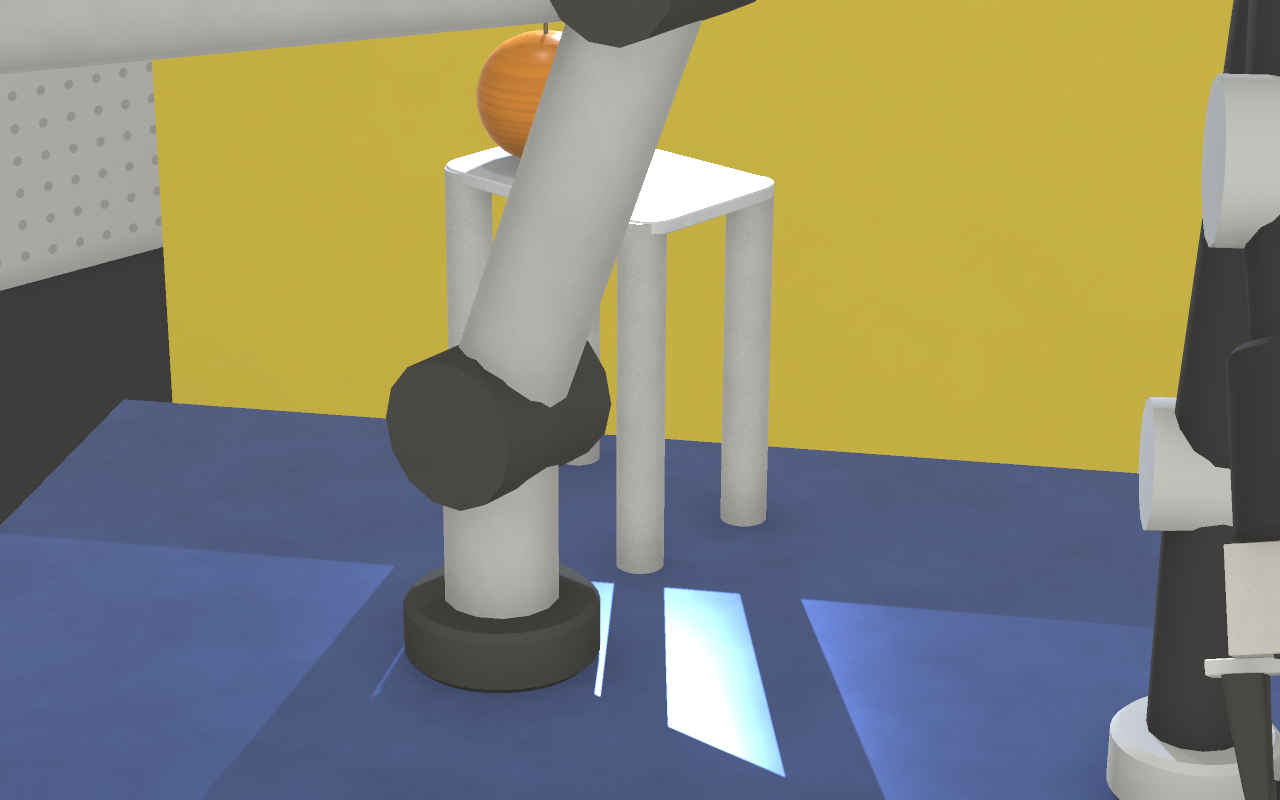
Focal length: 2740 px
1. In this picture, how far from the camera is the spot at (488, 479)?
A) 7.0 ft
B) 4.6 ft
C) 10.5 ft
B
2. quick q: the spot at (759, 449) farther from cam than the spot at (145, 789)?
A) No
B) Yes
B
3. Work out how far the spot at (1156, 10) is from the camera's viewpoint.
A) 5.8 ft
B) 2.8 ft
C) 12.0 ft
A
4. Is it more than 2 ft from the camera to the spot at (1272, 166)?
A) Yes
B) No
A
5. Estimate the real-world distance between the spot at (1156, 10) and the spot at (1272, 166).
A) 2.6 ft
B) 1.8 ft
A
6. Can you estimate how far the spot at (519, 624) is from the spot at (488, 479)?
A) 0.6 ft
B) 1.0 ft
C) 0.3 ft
C
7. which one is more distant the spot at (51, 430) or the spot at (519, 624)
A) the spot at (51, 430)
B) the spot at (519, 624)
A
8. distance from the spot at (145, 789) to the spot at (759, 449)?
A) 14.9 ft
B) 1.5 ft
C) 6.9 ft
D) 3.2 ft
B
